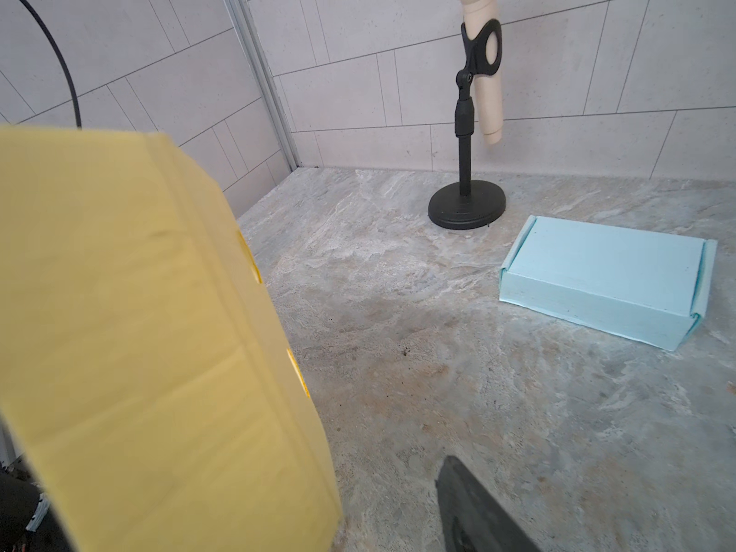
Operator: Quick one: depth of the point at <485, 163> in m?
Robot: About 0.625 m
Operator: Does the gap between the lens and the point at <502, 382> exceed 0.2 m? Reply YES or NO.
Robot: YES
Operator: Depth estimate for the point at <267, 105>, please. [m]
Robot: About 0.801 m
Operator: Given the point at <485, 173> and the point at <497, 19>, return the one farther from the camera.
Robot: The point at <485, 173>
Operator: Estimate the depth separation of the point at <274, 133> relative to the point at <692, 99>. [m]
Robot: About 0.379 m
